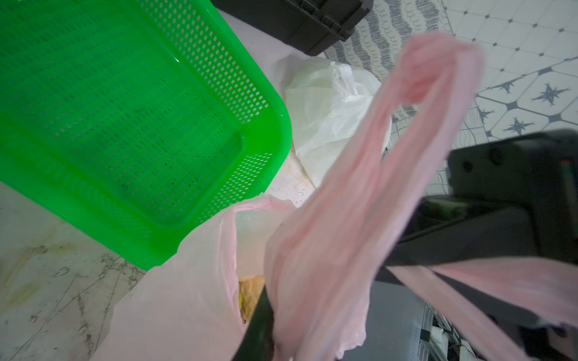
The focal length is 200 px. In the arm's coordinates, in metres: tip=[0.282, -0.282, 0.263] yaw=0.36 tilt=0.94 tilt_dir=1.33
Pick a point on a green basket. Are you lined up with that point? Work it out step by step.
Green basket: pixel (145, 125)
Spot straight below the gripper: (178, 252)
Error right in the picture: about -0.062 m
Error up in the picture: about 0.159 m
Picture right, in the arm's axes = (cos(yaw), sin(yaw)) = (cos(0.36), sin(0.36)) = (0.936, 0.352)
Picture up, in the arm's axes = (-sin(yaw), cos(yaw)) = (-0.352, 0.936)
Move = error right * picture right + error up * picture up = -0.062 * (0.936, 0.352) + 0.159 * (-0.352, 0.936) = (-0.114, 0.127) m
Target = tip + move = (0.282, -0.282) + (-0.114, 0.127) = (0.168, -0.155) m
Distance to move = sqrt((-0.114)^2 + 0.127^2) = 0.171 m
Lined up (within 0.02 m)? 0.171 >= 0.02, so no
